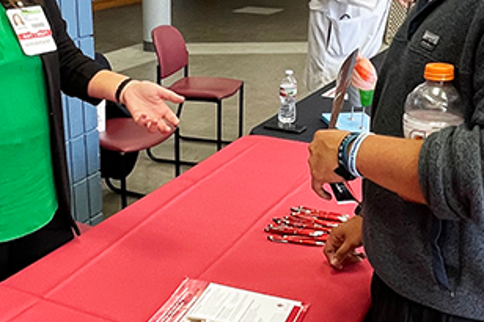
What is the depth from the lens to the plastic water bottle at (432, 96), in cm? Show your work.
Edges: (429, 62), (429, 135)
Actual size parallel to the image plane ≈ 9.9 cm
Size in the image = 135 - 62 = 73 px
Focal length ≈ 690 px
Depth = focal length × actual size / size in the image = 690 × 9.9 / 73 = 93.6 cm
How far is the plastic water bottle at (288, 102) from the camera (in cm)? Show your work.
Edges: (289, 69), (286, 129)
Actual size parallel to the image plane ≈ 22.1 cm
Size in the image = √((289 - 286)² + (129 - 69)²) = 60 px
Depth = focal length × actual size / size in the image = 690 × 22.1 / 60 = 254.2 cm
